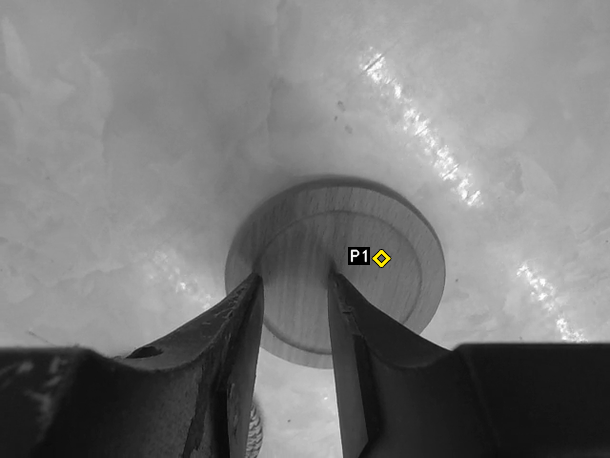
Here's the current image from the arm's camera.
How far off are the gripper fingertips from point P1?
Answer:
around 3.6 cm
